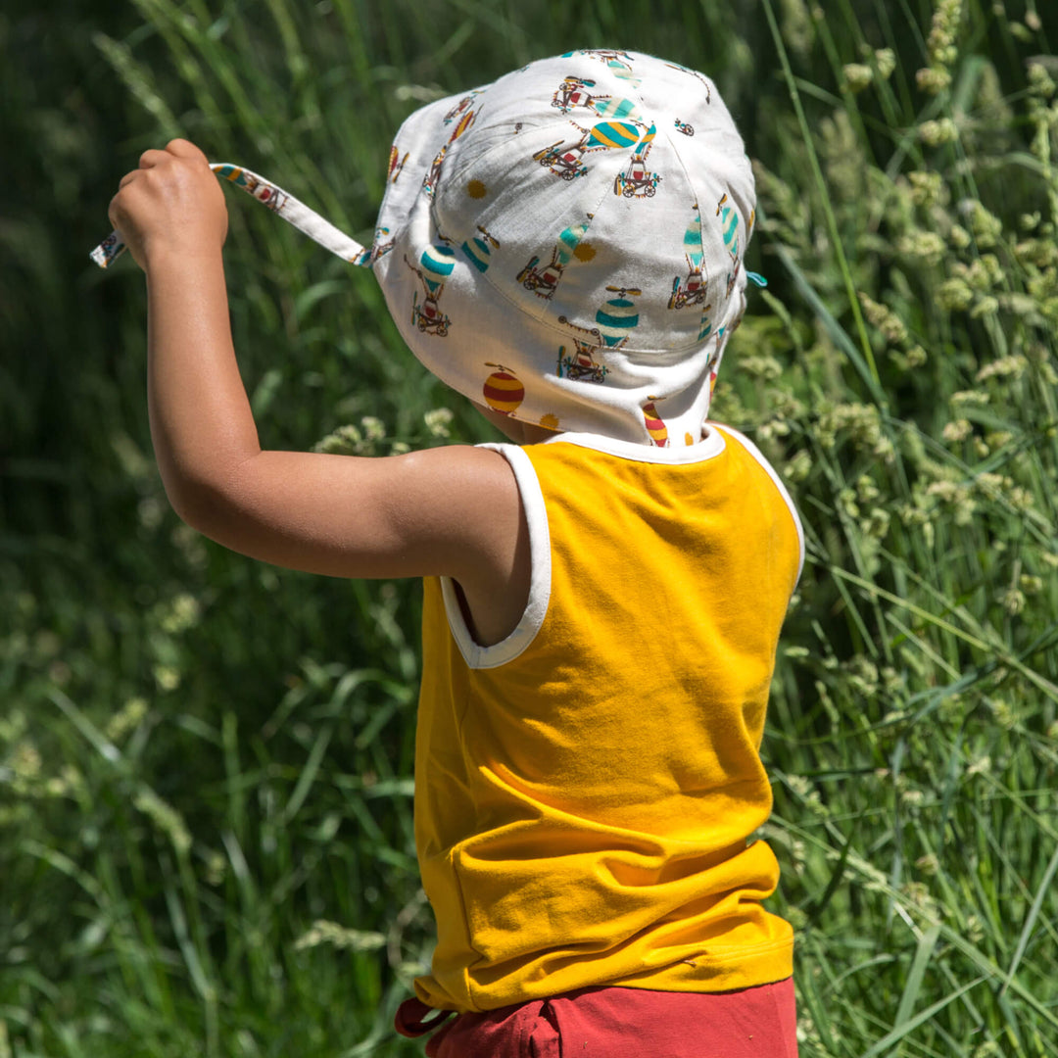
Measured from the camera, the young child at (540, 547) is 832 mm away.
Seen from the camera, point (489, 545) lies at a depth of 838 mm.
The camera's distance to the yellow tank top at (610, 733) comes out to 866 mm.
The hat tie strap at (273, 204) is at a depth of 929 mm.
